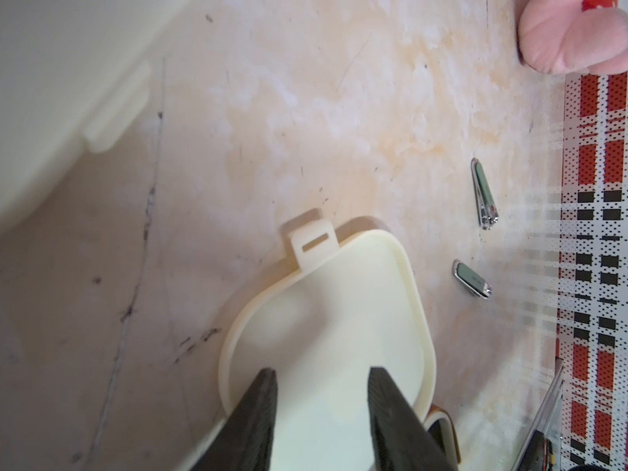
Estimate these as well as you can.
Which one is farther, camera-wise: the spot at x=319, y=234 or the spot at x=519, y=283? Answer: The spot at x=519, y=283.
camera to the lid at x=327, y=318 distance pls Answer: About 4.5 in.
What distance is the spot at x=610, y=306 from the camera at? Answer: About 18.1 in.
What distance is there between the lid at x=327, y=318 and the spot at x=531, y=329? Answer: About 15.0 in.
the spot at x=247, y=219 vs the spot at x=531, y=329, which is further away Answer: The spot at x=531, y=329.
